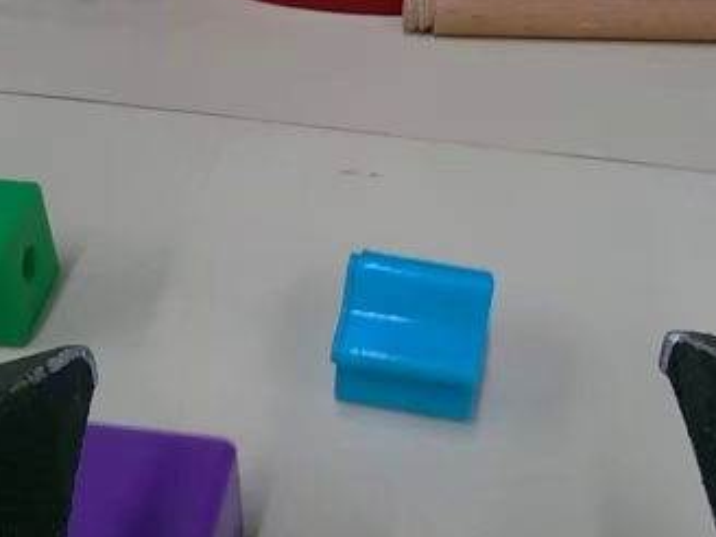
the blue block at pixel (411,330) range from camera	7.0 inches
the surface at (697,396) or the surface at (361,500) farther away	the surface at (361,500)
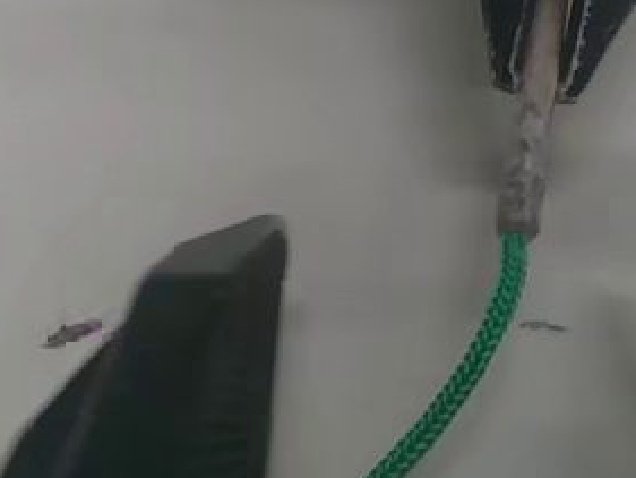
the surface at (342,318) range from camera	4.5 inches
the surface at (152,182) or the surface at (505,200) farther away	the surface at (152,182)
